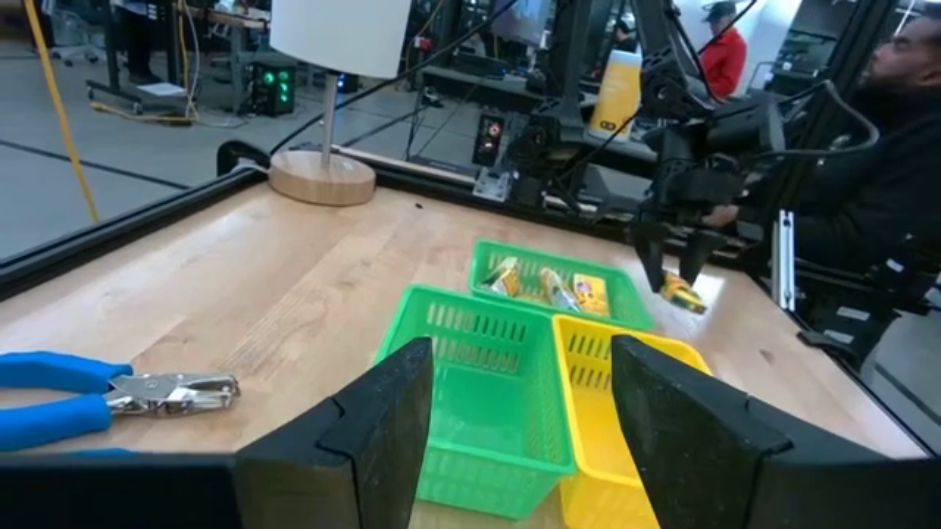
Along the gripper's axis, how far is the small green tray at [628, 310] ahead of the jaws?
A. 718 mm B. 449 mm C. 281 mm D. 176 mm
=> C. 281 mm
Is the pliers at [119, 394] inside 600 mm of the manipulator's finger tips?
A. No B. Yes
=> B. Yes
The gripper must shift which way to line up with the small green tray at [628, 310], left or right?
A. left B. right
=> B. right
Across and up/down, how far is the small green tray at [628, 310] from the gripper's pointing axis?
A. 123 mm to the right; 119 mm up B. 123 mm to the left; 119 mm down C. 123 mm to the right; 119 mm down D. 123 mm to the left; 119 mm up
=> C. 123 mm to the right; 119 mm down
